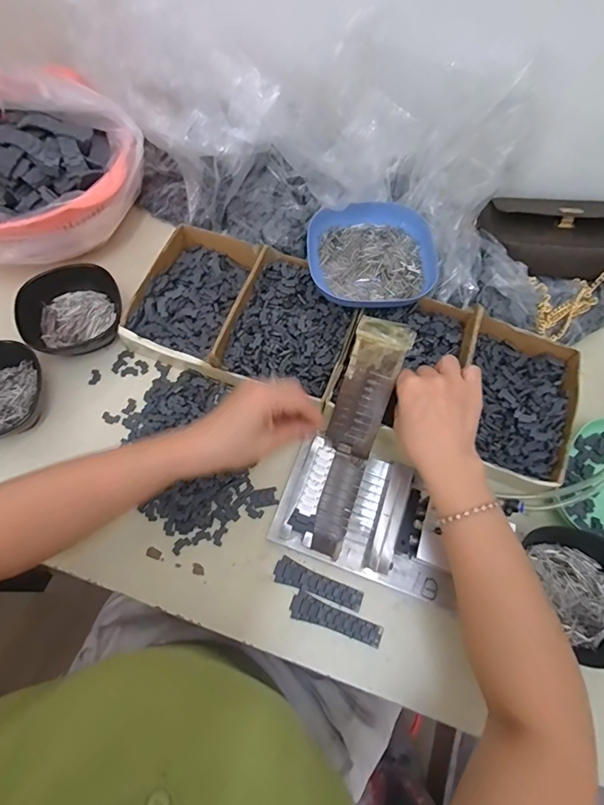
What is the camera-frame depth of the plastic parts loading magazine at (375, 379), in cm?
43.1
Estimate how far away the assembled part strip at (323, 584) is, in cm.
41.3
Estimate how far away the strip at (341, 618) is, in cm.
40.2
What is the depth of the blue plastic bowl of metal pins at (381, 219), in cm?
49.8
